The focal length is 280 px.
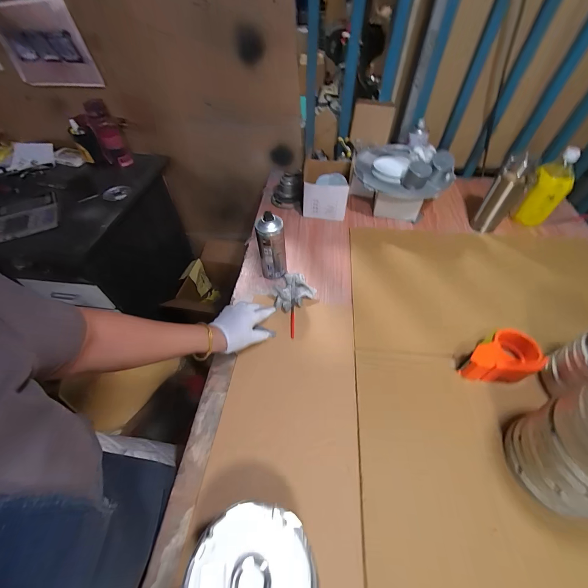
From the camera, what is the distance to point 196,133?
94.7 cm

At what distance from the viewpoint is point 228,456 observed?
467mm

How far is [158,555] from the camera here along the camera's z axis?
389mm

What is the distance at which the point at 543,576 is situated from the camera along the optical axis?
364 millimetres

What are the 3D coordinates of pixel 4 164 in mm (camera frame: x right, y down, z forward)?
(-1022, -459, 972)

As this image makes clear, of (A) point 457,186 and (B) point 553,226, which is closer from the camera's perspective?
(B) point 553,226

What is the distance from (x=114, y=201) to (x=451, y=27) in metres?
1.028

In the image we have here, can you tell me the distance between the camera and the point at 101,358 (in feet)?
1.226

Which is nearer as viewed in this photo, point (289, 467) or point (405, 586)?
point (405, 586)

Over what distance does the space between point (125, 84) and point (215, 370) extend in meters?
0.909

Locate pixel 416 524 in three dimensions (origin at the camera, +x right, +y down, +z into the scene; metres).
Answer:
(0.178, 0.335, 0.400)

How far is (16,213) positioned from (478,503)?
4.111 ft

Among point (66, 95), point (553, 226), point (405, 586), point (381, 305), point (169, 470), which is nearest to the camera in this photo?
point (405, 586)

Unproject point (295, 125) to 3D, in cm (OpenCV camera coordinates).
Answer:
(0.5, -53.1, 86.9)

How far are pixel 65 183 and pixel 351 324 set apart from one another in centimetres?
104.3

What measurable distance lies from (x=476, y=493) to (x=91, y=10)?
1341mm

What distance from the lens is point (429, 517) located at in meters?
0.406

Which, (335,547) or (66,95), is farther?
(66,95)

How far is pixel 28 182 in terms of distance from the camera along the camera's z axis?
0.906 meters

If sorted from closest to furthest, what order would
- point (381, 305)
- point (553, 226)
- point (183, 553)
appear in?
point (183, 553) < point (381, 305) < point (553, 226)

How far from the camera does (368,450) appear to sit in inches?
18.39

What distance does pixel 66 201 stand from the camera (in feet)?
2.854

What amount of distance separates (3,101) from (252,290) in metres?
1.090
